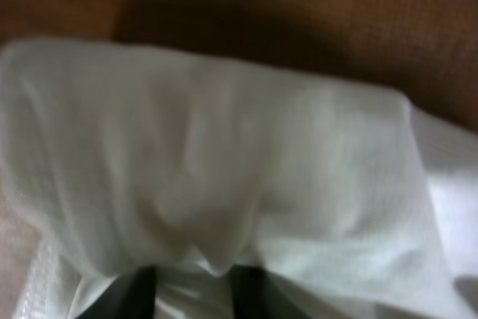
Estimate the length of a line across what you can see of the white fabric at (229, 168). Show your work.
Actual size ~ 6.3 cm
Edge pixels: (217, 274), (242, 62)
Size in the image = sqrt((242 - 217)**2 + (274 - 62)**2) = 213 px
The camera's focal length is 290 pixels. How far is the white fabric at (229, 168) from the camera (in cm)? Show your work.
Distance from the camera = focal length * actual size / size in the image = 290 * 6.3 / 213 = 8.6 cm
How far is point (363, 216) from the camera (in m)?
0.084
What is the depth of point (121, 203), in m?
0.086
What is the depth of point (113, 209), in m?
0.087
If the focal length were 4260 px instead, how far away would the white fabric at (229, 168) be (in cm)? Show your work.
Distance from the camera = focal length * actual size / size in the image = 4260 * 6.3 / 213 = 126.0 cm
